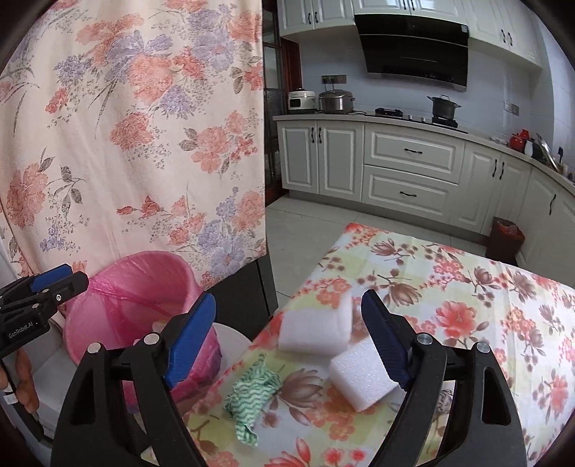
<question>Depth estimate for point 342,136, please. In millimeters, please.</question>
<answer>Maybe 1507mm.</answer>
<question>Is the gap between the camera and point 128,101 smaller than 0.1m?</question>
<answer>No.</answer>
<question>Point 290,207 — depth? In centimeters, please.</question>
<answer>Somewhere near 194.4cm.</answer>
